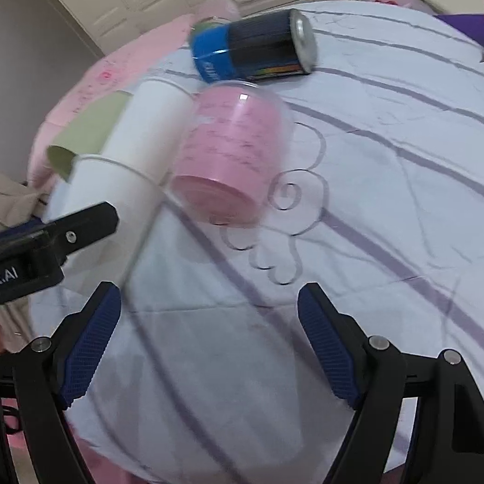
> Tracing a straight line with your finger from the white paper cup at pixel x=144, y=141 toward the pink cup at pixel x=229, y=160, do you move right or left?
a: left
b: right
b
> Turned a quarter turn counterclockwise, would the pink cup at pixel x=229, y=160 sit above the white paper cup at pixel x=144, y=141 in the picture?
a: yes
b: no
a
